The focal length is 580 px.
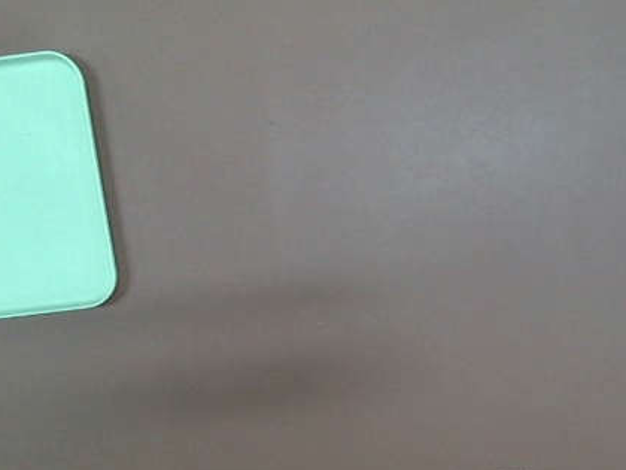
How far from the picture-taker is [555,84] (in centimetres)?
57.9

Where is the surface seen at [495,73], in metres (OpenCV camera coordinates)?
(0.187, -0.164, 0.585)

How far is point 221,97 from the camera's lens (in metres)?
0.617

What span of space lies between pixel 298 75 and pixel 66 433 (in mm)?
466

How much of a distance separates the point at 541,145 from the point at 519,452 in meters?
0.332

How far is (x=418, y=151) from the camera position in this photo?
0.597 meters

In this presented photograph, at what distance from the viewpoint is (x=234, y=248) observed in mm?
622

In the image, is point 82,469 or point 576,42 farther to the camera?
point 82,469

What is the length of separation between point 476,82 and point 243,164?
254 millimetres

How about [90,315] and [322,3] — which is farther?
[90,315]

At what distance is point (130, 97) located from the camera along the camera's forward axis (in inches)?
24.68

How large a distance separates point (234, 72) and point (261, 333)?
0.273 metres

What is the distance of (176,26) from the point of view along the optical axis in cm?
61.9

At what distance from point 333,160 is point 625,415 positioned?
1.374 ft

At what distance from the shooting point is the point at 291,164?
2.008 ft

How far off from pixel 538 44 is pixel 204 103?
1.138ft

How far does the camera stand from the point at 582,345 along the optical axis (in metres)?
0.586

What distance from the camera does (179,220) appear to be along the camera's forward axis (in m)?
0.627

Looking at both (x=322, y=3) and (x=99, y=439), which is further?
(x=99, y=439)

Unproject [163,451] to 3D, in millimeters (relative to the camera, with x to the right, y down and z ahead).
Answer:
(-166, 240, 641)

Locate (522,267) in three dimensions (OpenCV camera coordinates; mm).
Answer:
(221, 34, 590)
